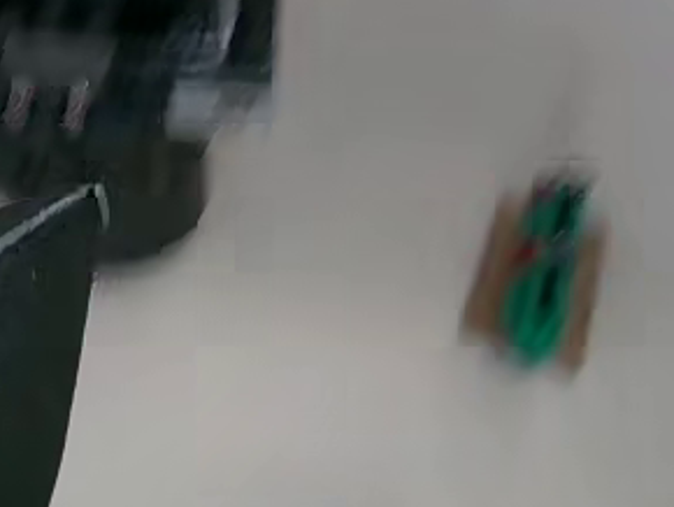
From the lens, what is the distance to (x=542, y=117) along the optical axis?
0.249 meters

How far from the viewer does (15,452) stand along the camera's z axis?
78mm

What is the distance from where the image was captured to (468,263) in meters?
0.224

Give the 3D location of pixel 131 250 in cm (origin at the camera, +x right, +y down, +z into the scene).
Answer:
(-4.6, -0.1, 20.8)

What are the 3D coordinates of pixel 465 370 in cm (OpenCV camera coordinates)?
(2.9, 2.6, 21.0)

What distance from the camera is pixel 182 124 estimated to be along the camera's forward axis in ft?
0.554

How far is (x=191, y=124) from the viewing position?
170 millimetres

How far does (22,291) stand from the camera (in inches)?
3.11

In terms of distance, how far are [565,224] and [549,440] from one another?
0.048m

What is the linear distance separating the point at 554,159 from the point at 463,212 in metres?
0.031

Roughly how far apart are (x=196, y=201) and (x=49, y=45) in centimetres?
5.6

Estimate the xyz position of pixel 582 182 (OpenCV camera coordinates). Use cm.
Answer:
(5.8, -1.7, 21.9)

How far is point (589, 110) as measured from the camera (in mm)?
251

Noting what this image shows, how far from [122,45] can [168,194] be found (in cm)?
3.8

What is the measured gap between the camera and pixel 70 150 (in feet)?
0.541

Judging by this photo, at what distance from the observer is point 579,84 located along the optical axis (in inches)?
10.07

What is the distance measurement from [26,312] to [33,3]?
111 millimetres
